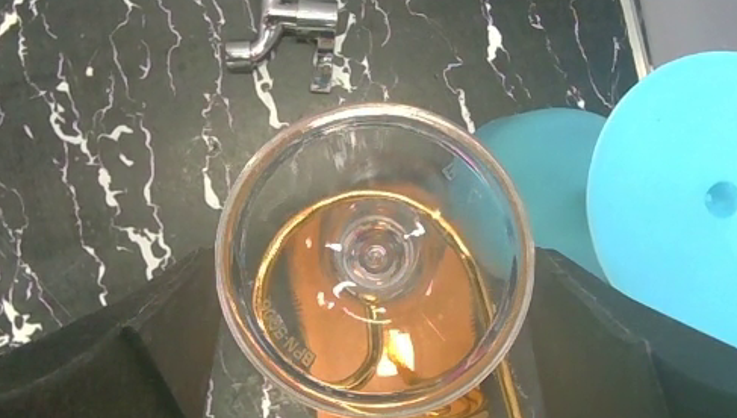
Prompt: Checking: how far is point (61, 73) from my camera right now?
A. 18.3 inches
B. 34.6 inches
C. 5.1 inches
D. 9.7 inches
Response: A

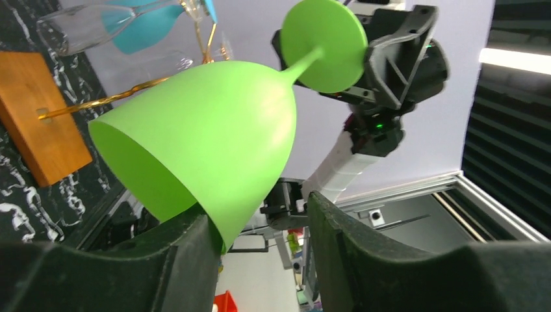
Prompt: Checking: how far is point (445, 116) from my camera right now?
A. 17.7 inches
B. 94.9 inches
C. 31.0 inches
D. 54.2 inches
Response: C

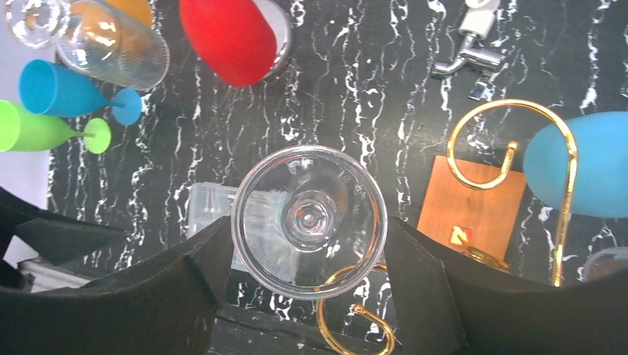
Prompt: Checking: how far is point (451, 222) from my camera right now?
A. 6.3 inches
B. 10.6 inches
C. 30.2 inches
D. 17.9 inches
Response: D

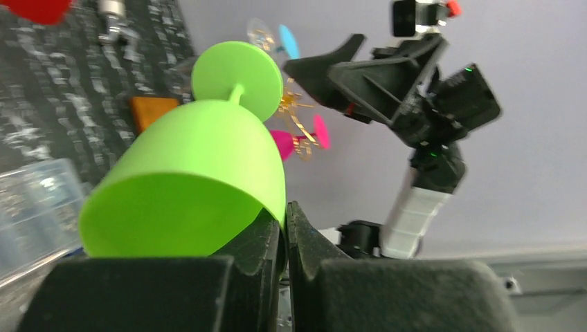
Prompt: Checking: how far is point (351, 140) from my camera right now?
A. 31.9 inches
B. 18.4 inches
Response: A

